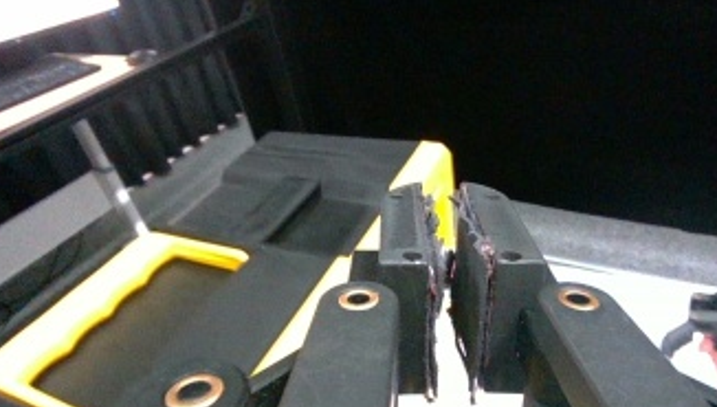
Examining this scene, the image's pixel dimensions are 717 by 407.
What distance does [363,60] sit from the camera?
58.80 inches

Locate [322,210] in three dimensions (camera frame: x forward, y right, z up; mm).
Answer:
(305, -22, -4)

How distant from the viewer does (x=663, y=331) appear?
527 millimetres

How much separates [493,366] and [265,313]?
6.44 inches

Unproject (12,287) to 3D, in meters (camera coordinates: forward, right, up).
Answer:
(1.622, -1.115, -0.271)

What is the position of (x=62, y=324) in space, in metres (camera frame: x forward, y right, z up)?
(0.254, -0.150, -0.062)

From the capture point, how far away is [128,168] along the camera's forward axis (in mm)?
2198

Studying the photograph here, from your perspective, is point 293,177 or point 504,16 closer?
point 293,177

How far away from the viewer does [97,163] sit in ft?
5.38

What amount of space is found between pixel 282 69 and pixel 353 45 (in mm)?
230

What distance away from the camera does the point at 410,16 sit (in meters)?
1.33

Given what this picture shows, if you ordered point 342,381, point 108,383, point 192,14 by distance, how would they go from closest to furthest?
point 342,381 < point 108,383 < point 192,14

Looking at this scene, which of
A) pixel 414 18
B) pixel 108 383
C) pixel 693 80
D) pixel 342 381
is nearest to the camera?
pixel 342 381

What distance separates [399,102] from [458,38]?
29.9 centimetres

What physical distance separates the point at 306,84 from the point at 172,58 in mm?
422

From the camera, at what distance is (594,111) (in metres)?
1.25

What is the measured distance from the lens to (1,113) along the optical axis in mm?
1114

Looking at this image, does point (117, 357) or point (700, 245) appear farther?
point (700, 245)

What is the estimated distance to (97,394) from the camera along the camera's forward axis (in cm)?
22.5

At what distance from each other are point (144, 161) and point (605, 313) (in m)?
2.40

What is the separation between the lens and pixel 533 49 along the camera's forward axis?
1225mm

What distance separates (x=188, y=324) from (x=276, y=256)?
2.16 inches

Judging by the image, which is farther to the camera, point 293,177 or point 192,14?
point 192,14
